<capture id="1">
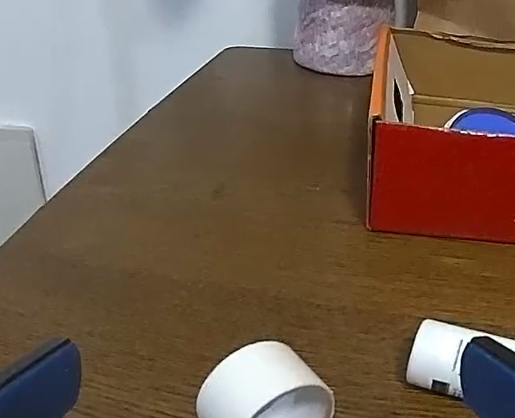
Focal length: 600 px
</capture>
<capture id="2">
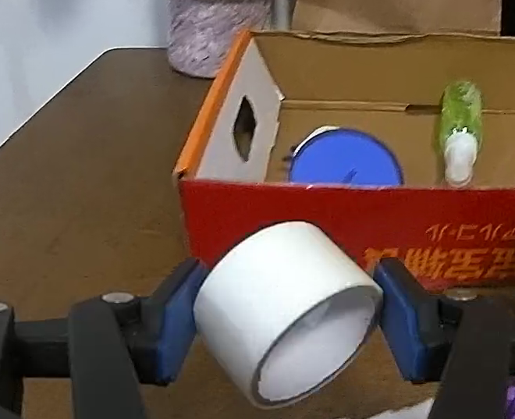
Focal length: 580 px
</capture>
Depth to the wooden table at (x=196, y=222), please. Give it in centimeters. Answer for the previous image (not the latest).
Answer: ~36.1 centimeters
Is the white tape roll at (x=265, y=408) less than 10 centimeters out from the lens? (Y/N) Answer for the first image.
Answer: N
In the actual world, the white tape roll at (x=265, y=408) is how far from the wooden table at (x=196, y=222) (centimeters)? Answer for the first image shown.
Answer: ~18.8 centimeters
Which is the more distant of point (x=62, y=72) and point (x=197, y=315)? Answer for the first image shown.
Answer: point (x=62, y=72)
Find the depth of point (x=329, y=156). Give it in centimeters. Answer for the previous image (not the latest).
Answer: ~43.4 centimeters
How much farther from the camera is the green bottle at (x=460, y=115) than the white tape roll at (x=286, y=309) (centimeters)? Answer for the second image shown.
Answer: ~27.9 centimeters
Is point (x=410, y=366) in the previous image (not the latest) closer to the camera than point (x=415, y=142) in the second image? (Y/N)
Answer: Y
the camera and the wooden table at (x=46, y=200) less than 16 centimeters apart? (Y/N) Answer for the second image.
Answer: N
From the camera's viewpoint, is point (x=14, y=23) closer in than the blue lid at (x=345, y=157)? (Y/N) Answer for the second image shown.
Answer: N
